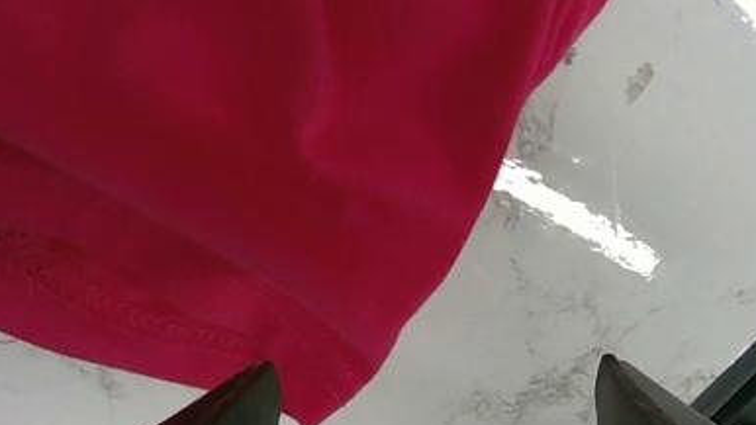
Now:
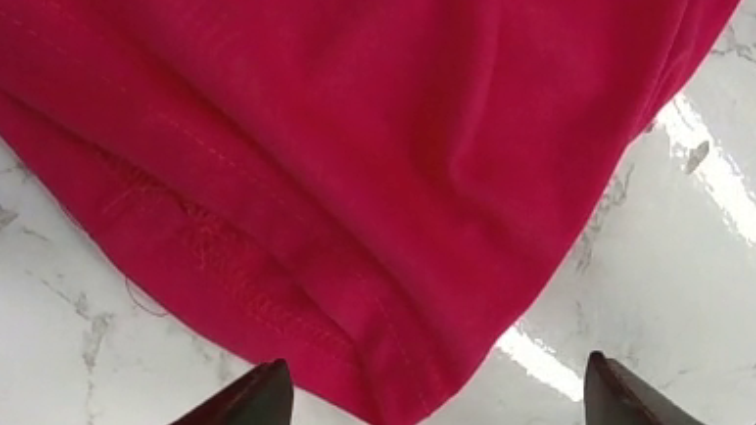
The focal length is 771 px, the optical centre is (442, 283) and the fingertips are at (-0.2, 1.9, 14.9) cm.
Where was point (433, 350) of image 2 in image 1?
[334, 340]
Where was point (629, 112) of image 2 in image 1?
[523, 56]
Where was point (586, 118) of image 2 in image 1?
[471, 66]
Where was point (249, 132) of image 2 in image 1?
[30, 152]
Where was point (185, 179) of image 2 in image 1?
out of view
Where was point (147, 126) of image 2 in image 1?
out of view
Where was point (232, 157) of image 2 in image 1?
[31, 174]
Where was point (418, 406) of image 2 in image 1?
[329, 397]
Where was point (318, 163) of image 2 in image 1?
[127, 175]
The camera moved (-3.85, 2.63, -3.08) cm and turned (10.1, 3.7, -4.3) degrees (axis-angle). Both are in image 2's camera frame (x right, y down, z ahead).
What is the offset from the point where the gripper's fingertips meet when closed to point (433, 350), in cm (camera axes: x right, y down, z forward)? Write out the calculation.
Same point in image 1: (334, 340)
Lens distortion: small
Corrected for the turn = (334, 340) rotated by (-10.1, -3.7, 4.3) degrees = (269, 471)
Parallax in x = 269 - 433 = -164 px
Pixels from centre = 269 - 442 = -173 px
Depth = (focal length × move right - pixels from centre × move ahead) / parallax = (771 × (-3.85) - (-173) × (-3.08)) / (-164) = (-2968.35 - 532.84) / (-164) = -3501.19 / (-164) = 21.3 cm
Right of the camera = (x - centre x) × depth / focal length = (433 - 442) × 21.3 / 771 = -0.2 cm
Down from the camera = (y - centre y) × depth / focal length = (350 - 283) × 21.3 / 771 = 1.9 cm
From the fingertips = (right, down, depth) - fingertips = (-0.2, 1.9, 21.3) - (-0.2, 1.9, 14.9) = (0.0, 0.0, 6.4) cm
If I closed now, would that point be between the fingertips? no
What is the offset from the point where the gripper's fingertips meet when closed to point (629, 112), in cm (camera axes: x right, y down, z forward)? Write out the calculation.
Same point in image 1: (523, 56)
Lens distortion: small
Corrected for the turn = (523, 56) rotated by (-10.1, -3.7, 4.3) degrees = (482, 203)
Parallax in x = 482 - 629 = -147 px
Pixels from centre = 482 - 442 = 40 px
Depth = (focal length × move right - pixels from centre × move ahead) / parallax = (771 × (-3.85) - 40 × (-3.08)) / (-147) = (-2968.35 - (-123.2)) / (-147) = -2845.15 / (-147) = 19.4 cm
Right of the camera = (x - centre x) × depth / focal length = (629 - 442) × 19.4 / 771 = 4.7 cm
Down from the camera = (y - centre y) × depth / focal length = (112 - 283) × 19.4 / 771 = -4.3 cm
From the fingertips = (right, down, depth) - fingertips = (4.7, -4.3, 19.4) - (-0.2, 1.9, 14.9) = (4.9, -6.2, 4.5) cm
If I closed now, would that point be between the fingertips? no
